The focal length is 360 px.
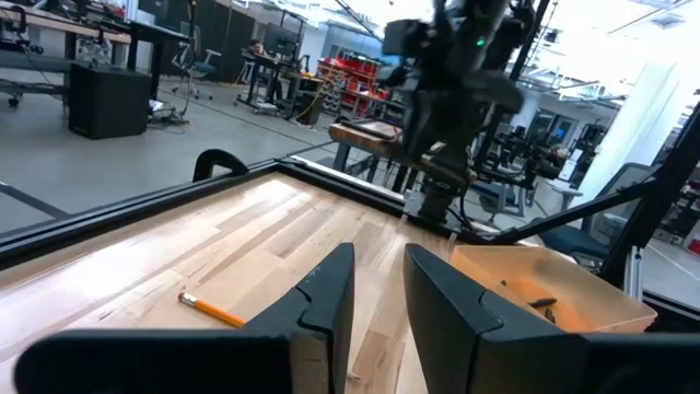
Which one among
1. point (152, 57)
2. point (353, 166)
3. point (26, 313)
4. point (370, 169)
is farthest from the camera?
point (152, 57)

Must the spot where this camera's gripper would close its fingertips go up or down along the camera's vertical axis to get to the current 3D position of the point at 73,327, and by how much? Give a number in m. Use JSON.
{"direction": "down", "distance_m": 0.083}

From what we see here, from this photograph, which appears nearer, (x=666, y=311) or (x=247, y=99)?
(x=666, y=311)

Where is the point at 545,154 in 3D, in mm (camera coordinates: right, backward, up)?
(1750, -3202, 415)

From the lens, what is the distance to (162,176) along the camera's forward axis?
2.495 meters

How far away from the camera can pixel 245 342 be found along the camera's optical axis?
36 millimetres

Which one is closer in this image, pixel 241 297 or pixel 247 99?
pixel 241 297

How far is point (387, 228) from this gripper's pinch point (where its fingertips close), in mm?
583

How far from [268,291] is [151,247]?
0.478 ft

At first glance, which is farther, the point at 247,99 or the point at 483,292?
the point at 247,99

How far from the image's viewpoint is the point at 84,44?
3.043m

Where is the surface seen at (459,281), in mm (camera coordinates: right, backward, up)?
(24, -79, -18)

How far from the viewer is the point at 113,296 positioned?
0.325 m

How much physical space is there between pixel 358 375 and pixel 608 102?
5.043m

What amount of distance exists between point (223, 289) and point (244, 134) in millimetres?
4135

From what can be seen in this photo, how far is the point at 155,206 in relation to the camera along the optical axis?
1.558 feet

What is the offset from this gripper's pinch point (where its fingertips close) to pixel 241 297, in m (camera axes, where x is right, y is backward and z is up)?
(-0.129, -0.266, -0.083)

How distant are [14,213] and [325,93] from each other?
3690mm

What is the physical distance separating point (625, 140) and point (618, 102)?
0.688 m

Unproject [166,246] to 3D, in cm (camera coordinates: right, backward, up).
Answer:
(-22.0, -41.7, -5.5)

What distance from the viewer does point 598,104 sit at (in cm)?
417.5

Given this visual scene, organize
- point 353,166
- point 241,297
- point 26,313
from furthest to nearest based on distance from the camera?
point 353,166 > point 241,297 > point 26,313

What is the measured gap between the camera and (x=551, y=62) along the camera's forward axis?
14.070 feet

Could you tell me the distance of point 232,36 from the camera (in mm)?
4703

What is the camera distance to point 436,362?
3.02 inches

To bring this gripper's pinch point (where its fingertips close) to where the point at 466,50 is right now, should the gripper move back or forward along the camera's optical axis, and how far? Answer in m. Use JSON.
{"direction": "forward", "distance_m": 0.261}

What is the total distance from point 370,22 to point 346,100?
101.9 centimetres
